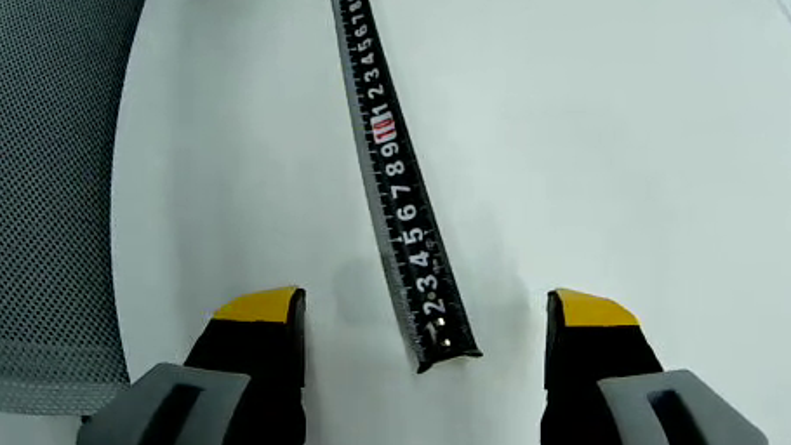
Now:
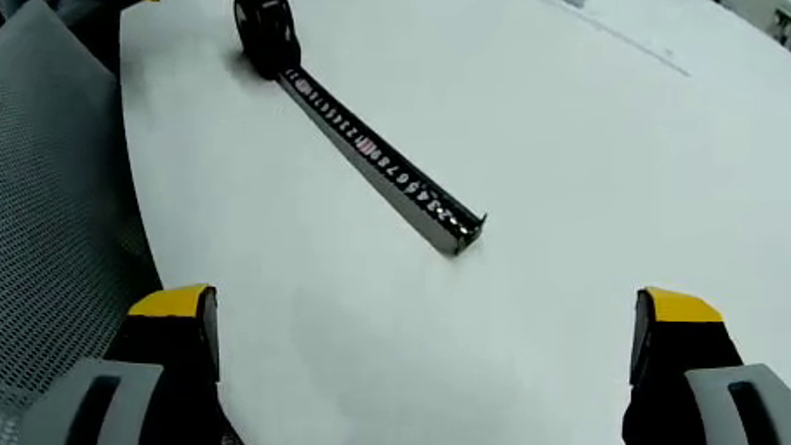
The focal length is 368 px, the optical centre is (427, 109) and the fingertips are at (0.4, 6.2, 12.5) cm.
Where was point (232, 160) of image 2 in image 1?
[224, 80]
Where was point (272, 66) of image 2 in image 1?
out of view
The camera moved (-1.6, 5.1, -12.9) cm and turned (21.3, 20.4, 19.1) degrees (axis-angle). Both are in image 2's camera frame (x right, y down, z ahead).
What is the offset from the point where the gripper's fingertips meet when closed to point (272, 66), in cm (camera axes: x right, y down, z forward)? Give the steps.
Same point in image 1: out of view, so can't triangulate
Estimated depth ≈ 32.3 cm
Right of the camera ≈ -14.6 cm
Down from the camera ≈ -4.0 cm
Offset = (right, down, depth) - fingertips = (-14.6, -4.0, 32.3) - (0.4, 6.2, 12.5) = (-15.0, -10.2, 19.8) cm
Between the fingers? no
